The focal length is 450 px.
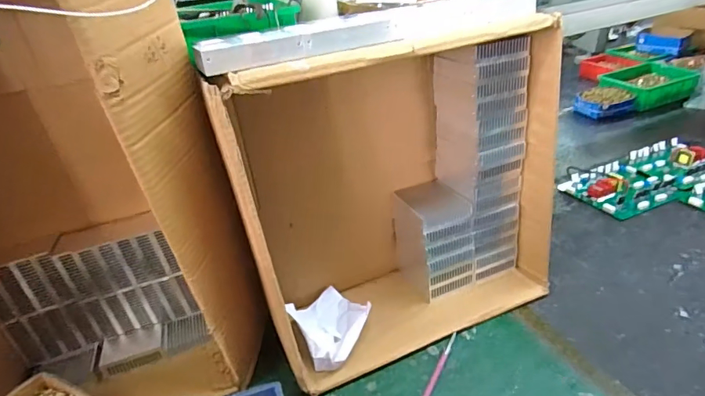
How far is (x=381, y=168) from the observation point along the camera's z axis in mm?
701

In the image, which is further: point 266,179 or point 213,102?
point 266,179

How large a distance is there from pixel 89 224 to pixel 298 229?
313 mm

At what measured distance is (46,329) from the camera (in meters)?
0.644

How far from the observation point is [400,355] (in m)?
0.644

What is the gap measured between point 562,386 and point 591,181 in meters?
0.522

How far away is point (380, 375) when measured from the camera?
628 millimetres

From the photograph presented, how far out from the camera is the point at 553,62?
58.8 centimetres

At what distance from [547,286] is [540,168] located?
0.198 meters

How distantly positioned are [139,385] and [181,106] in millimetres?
428

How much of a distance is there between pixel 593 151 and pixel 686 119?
0.354m

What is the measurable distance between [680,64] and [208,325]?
1.631 m

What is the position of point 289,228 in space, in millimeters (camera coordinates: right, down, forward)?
(-94, 45, 676)

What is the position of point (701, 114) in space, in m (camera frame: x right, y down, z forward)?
(0.968, -0.232, 1.253)

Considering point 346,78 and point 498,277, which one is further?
point 498,277

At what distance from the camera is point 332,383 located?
2.005 feet

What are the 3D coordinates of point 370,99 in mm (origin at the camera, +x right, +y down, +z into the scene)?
(27, -142, 652)

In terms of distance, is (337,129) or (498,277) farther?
(498,277)

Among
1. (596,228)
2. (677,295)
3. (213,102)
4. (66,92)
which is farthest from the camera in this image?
(596,228)

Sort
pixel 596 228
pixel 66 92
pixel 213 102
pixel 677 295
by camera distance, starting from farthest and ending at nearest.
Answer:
pixel 596 228 > pixel 677 295 > pixel 66 92 > pixel 213 102

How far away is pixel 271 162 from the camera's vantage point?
25.21 inches

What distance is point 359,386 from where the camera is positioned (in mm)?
615

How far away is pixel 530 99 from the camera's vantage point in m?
0.633
